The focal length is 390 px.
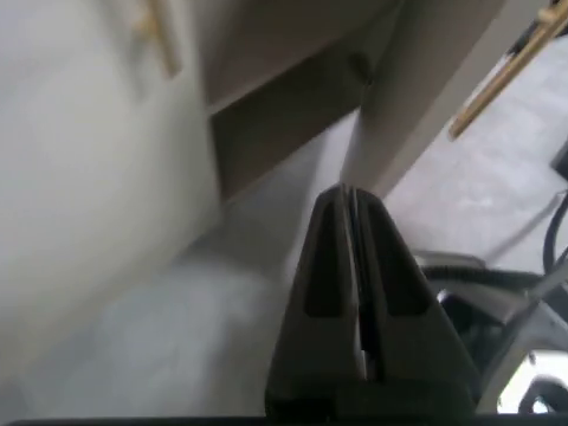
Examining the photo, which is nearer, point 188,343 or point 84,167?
point 84,167

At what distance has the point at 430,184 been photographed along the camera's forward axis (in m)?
0.912

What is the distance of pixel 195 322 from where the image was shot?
0.752m

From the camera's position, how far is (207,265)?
788mm

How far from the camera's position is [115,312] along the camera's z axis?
29.10 inches

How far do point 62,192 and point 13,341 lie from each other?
287 millimetres

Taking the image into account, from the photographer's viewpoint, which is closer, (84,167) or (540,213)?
(84,167)

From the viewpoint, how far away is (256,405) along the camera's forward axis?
0.723 m

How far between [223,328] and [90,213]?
411 mm

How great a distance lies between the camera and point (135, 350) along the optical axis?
72.1 centimetres

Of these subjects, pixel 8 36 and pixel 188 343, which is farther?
pixel 188 343

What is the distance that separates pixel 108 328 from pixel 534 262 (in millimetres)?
961

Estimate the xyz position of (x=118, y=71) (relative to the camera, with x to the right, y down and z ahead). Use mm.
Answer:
(-121, -105, 298)

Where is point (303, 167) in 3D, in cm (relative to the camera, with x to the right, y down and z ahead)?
(4.8, -10.4, 88.7)

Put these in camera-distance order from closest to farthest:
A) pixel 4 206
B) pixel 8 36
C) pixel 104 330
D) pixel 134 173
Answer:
pixel 8 36 < pixel 4 206 < pixel 134 173 < pixel 104 330

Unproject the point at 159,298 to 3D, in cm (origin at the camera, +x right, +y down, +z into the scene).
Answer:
(-23.5, 16.4, 75.6)

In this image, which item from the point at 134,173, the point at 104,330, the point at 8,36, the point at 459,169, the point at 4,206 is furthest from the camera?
the point at 459,169

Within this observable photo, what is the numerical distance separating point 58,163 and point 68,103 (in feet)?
0.208

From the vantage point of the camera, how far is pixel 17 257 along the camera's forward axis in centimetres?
39.0

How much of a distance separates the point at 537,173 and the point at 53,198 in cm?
109.2

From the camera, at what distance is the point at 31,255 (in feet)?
1.322

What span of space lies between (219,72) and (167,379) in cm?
54.2

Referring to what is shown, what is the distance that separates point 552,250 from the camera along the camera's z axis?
0.906 m
